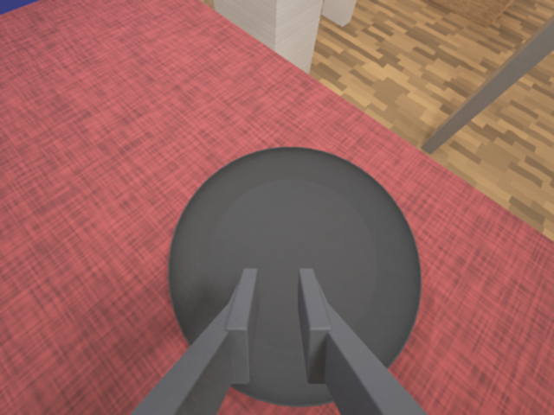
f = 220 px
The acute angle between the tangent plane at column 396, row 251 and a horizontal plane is 28°.
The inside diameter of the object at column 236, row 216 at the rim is 21.4 cm.
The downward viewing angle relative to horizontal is 68°.
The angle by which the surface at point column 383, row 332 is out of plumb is 61°.
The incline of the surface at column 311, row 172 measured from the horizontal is 24°.
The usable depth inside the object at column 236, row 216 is 1.7 cm.
